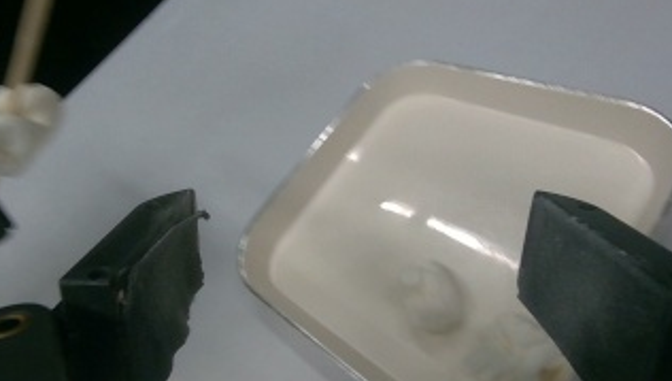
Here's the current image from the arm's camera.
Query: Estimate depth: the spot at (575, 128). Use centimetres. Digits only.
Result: 21.1
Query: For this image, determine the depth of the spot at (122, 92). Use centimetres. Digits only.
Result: 40.8
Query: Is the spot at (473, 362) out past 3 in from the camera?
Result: Yep.
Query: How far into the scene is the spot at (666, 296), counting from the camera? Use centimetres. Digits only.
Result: 6.5
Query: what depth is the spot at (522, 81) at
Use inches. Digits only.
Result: 8.6
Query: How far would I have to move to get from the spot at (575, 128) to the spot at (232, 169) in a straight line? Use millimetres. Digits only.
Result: 190
